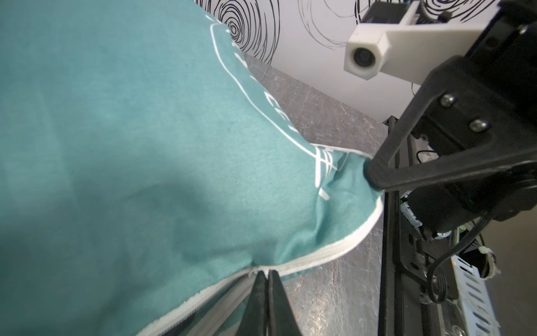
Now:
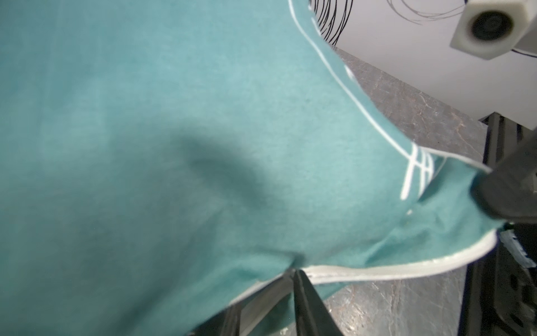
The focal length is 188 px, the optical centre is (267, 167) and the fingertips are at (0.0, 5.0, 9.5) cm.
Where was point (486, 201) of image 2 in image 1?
[371, 179]
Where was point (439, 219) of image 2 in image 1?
[348, 198]
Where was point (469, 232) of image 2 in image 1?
[368, 203]
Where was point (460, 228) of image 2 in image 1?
[363, 201]
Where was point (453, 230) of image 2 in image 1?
[359, 203]
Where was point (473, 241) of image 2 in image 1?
[373, 209]
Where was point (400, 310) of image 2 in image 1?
[340, 281]
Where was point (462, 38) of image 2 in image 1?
[350, 64]
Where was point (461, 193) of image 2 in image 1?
[358, 177]
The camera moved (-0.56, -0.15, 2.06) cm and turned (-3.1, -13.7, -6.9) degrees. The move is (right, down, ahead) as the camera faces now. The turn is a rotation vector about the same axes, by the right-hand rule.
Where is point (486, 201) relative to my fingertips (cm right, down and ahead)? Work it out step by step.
Match in image 1: (371, 179)
Lens distortion: small
Corrected for the turn = (371, 179) rotated by (3.1, 13.7, 6.9) degrees = (437, 188)
Disparity in x = 437 − 486 = -49 px
Pixels from centre = 437 − 267 = 170 px
Depth = (focal length × move right − pixels from centre × move ahead) ÷ disparity = (188 × (-0.56) − 170 × 2.06) ÷ (-49) = (-105.28 − 350.2) ÷ (-49) = -455.48 ÷ (-49) = 9.3 cm
Right of the camera ≈ 10.9 cm
Down from the camera ≈ 1.5 cm
From the fingertips = (right, down, depth) − fingertips = (10.9, 1.5, 9.3) − (0.0, 5.0, 9.5) = (10.9, -3.5, -0.2) cm
Between the fingers? no
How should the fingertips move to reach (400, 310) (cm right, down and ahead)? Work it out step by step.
Match in image 1: (340, 281)
Lens distortion: small
Corrected for the turn = (340, 281) rotated by (3.1, 13.7, 6.9) degrees = (378, 292)
Disparity in x = 378 − 400 = -22 px
Pixels from centre = 378 − 267 = 111 px
Depth = (focal length × move right − pixels from centre × move ahead) ÷ disparity = (188 × (-0.56) − 111 × 2.06) ÷ (-22) = (-105.28 − 228.66) ÷ (-22) = -333.94 ÷ (-22) = 15.2 cm
Right of the camera ≈ 10.9 cm
Down from the camera ≈ 10.9 cm
From the fingertips = (right, down, depth) − fingertips = (10.9, 10.9, 15.2) − (0.0, 5.0, 9.5) = (10.9, 5.9, 5.7) cm
Between the fingers? no
